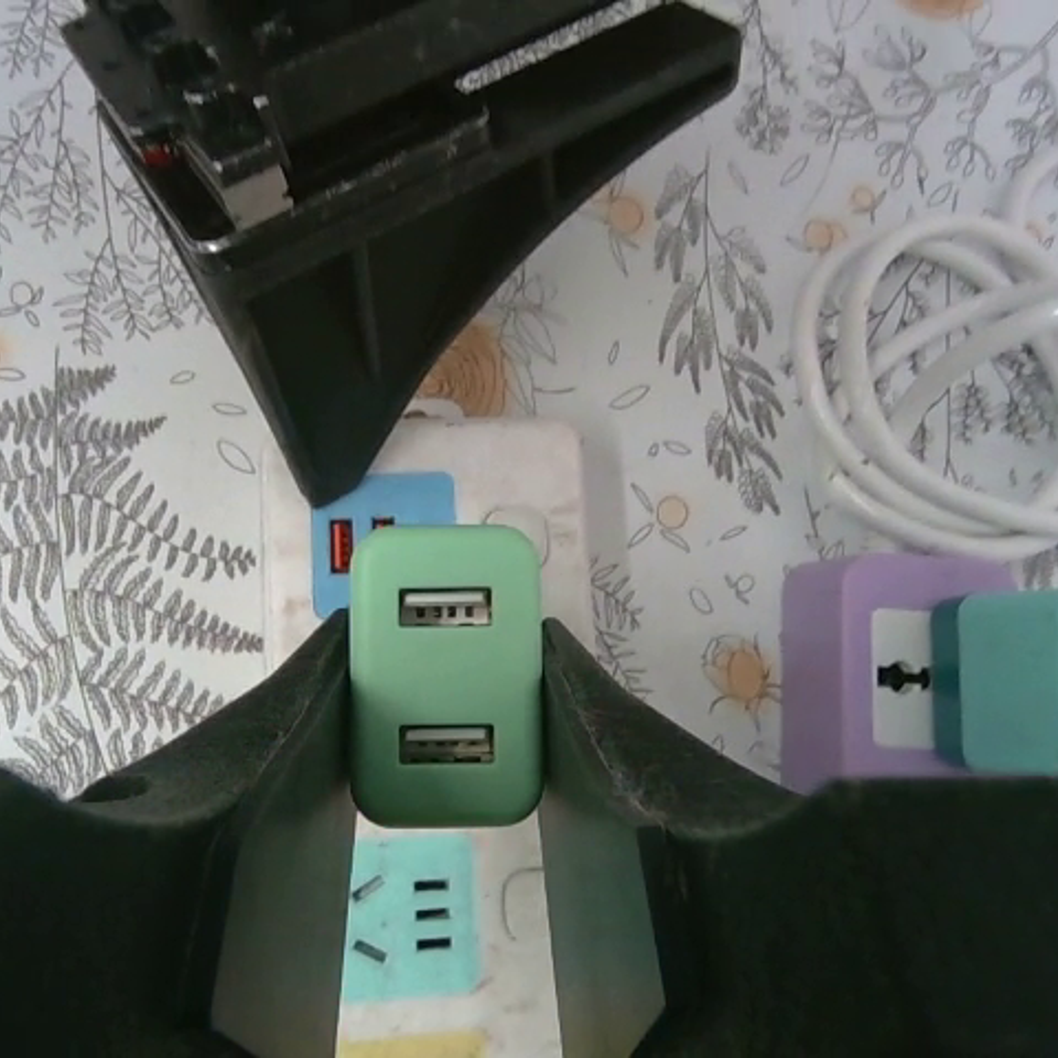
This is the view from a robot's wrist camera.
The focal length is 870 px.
Question: Suppose a detector swapped the horizontal pixel positions of the purple adapter located at (862, 695) and the green plug located at (448, 673), with x growing rightward. Would the x-value it gives the purple adapter located at (862, 695) be too large or too small?
1) too small
2) too large
Answer: 1

Question: Would a student be correct in claiming the camera is closer to the green plug located at (448, 673) than to the purple adapter located at (862, 695)?
1) yes
2) no
Answer: 1

Question: Sweeping the purple adapter located at (862, 695) closer to the green plug located at (448, 673): fingers go on which side of the purple adapter located at (862, 695), right or left, in the camera view?
1) right
2) left
Answer: 1

Question: Which is safer from a crop that removes the bottom part of the photo, the strip located at (569, 472) or the green plug located at (448, 673)?
1) the strip
2) the green plug
Answer: 1

